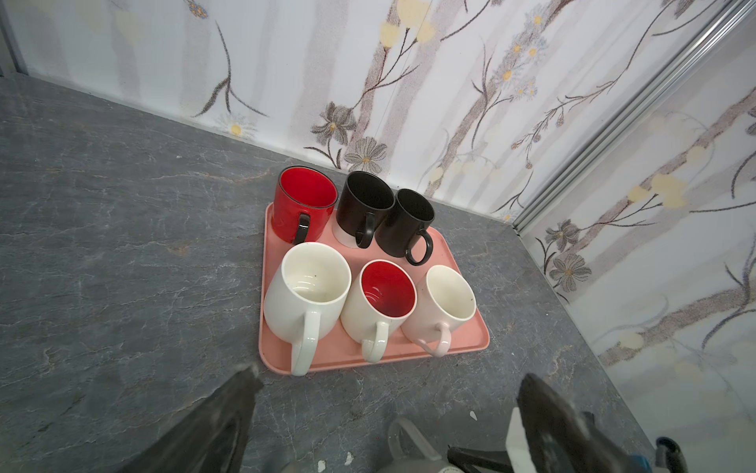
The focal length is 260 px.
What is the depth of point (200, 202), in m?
0.395
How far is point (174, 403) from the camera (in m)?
0.246
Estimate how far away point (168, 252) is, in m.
0.329
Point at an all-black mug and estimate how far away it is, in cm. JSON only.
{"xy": [371, 196], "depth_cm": 47.1}
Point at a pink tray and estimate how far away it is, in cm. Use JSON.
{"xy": [340, 352], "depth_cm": 34.4}
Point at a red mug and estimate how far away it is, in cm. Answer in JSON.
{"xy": [295, 217], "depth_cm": 37.3}
